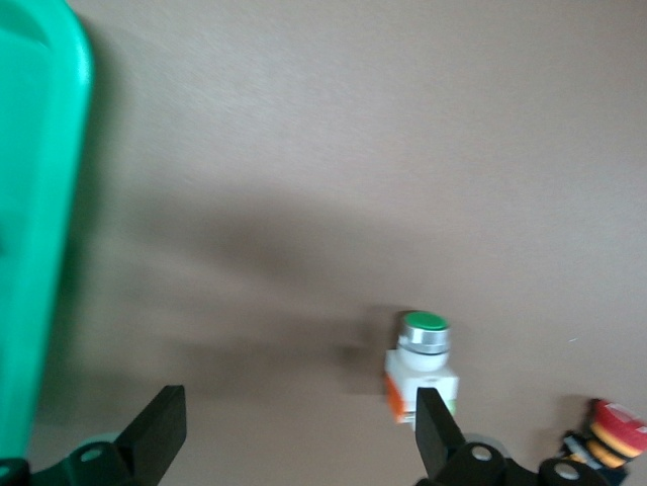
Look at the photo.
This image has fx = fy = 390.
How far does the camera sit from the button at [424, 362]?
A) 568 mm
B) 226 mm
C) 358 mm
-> B
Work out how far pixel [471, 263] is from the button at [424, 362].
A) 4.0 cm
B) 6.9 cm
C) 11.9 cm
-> B
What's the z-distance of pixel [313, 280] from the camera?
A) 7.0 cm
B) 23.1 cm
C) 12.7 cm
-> B
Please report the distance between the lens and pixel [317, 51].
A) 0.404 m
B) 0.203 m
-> B
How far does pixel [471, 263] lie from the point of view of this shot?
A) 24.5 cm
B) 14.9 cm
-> A
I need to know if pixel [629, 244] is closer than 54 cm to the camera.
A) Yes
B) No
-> A
